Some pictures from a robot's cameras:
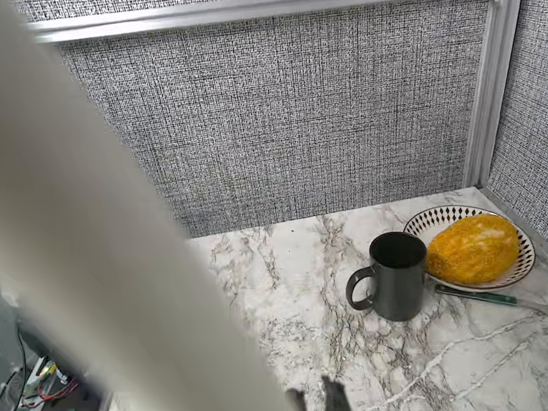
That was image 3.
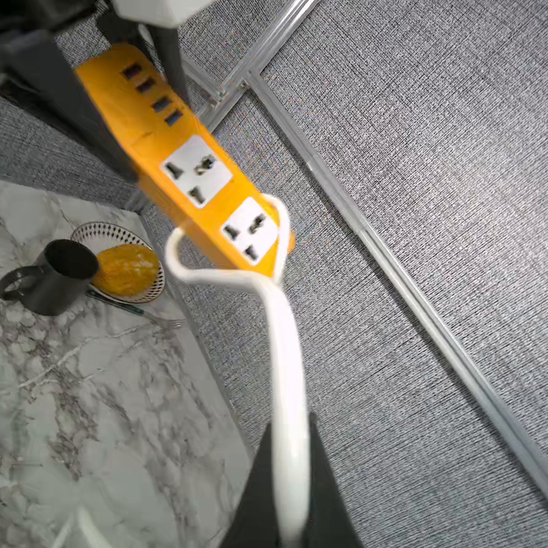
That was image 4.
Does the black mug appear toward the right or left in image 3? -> Right.
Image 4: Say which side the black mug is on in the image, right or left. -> Left.
